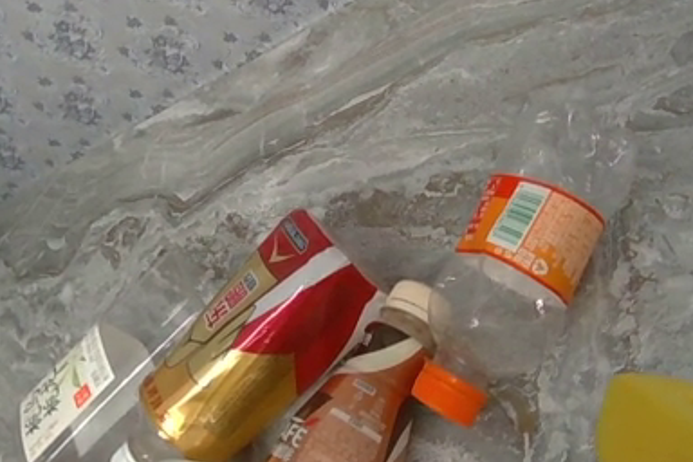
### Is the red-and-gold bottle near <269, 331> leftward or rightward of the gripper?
Right

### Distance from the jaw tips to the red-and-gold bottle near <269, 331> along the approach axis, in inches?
8.6 inches

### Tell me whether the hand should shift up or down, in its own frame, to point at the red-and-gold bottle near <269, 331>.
Down

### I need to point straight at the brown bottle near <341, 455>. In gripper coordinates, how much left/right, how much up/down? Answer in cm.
Right by 4.3 centimetres / down by 18.2 centimetres

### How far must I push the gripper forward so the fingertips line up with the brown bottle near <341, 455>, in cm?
15.2 centimetres

